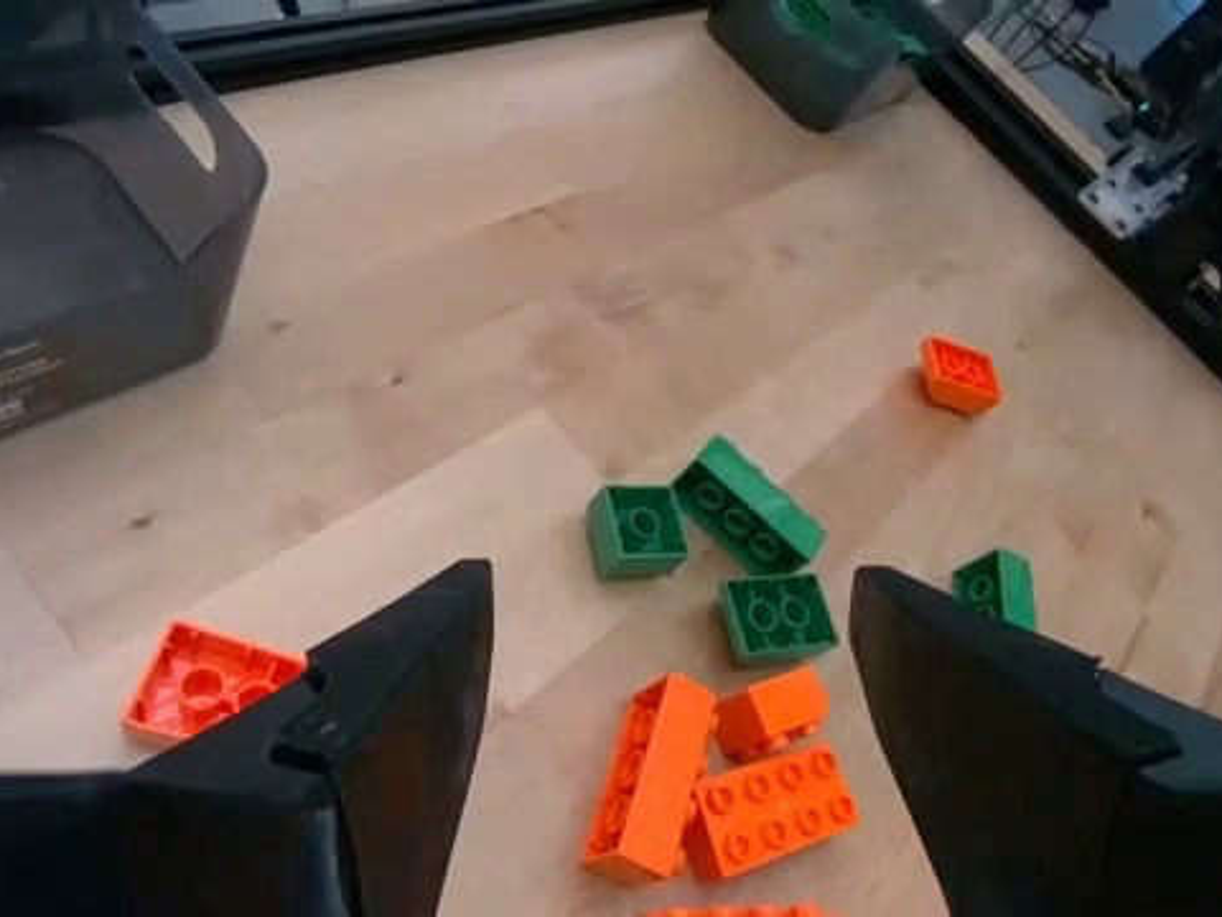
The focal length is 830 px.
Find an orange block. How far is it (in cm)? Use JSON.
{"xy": [780, 803], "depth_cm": 29.6}
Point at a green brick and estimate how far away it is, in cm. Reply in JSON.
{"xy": [734, 505], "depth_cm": 35.9}
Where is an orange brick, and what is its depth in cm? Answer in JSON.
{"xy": [775, 711], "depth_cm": 30.0}
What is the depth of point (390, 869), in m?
0.07
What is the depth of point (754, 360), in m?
0.44
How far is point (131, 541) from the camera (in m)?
0.27
